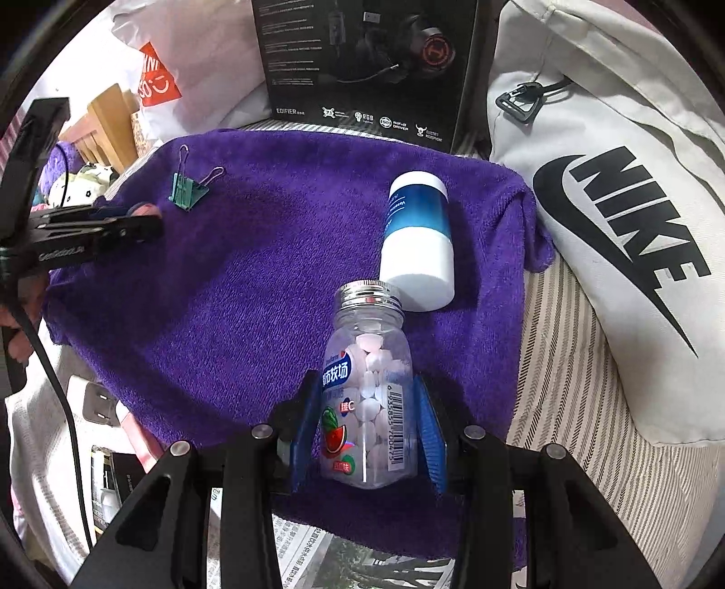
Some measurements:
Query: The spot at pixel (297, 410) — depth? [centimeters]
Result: 8.6 cm
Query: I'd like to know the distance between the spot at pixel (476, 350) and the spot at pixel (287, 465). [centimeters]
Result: 9.1 cm
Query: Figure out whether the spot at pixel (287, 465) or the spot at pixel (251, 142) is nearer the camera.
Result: The spot at pixel (287, 465)
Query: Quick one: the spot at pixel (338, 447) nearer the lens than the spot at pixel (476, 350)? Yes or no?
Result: Yes
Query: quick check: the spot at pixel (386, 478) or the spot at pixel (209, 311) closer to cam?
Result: The spot at pixel (386, 478)
